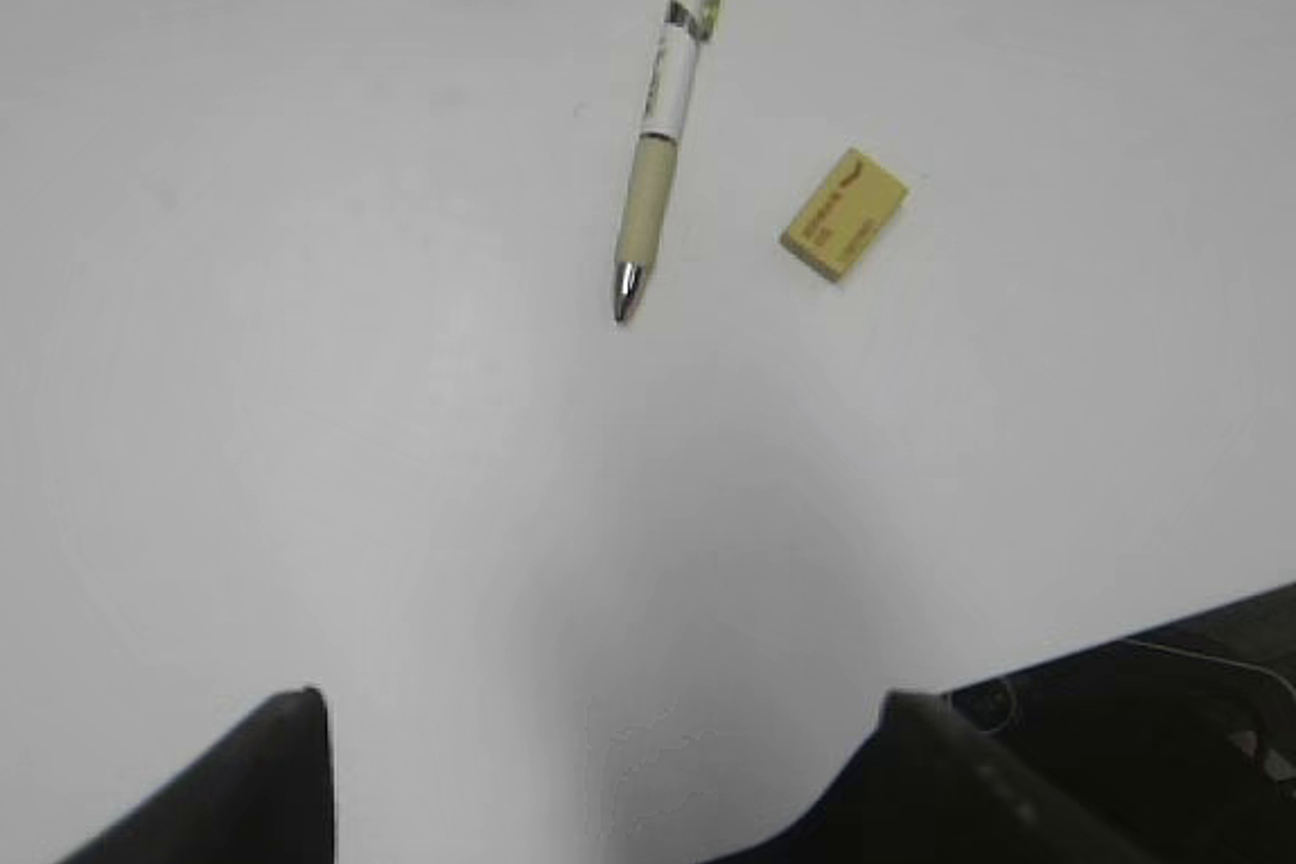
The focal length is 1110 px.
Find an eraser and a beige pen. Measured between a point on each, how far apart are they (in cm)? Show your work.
Eraser: at (843, 210), depth ≈ 29.7 cm
Beige pen: at (655, 168), depth ≈ 30.5 cm
Gap across the image ≈ 5.1 cm
Depth gap = 30.5 - 29.7 = 0.8 cm
Total distance = sqrt(gap across the image^2 + depth gap^2) = sqrt(5.1^2 + 0.8^2) = 5.2 cm
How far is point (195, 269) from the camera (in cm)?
32.4
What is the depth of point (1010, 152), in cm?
30.3
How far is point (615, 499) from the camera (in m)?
0.304
